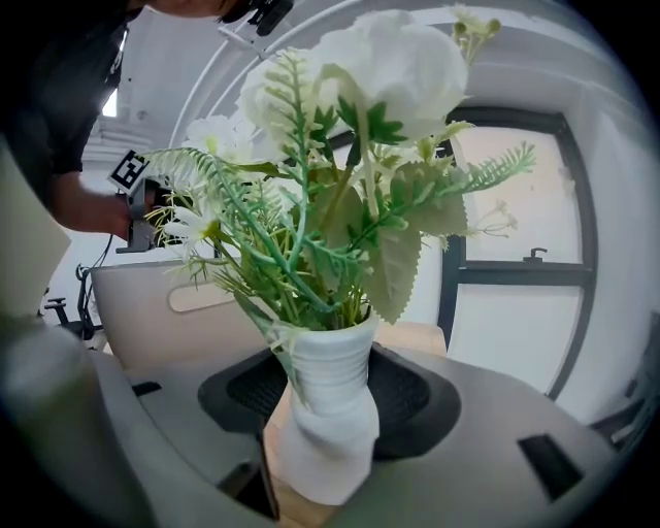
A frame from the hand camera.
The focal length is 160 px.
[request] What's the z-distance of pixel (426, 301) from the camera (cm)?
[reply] Approximately 67.6 cm.
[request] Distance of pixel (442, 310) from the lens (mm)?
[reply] The depth is 594 mm.
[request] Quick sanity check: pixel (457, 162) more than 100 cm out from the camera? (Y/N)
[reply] N
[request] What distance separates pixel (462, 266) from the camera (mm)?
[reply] It's roughly 549 mm from the lens.
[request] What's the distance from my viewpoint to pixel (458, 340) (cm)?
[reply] 56.5 cm.
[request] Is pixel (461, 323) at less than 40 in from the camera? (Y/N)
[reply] Y
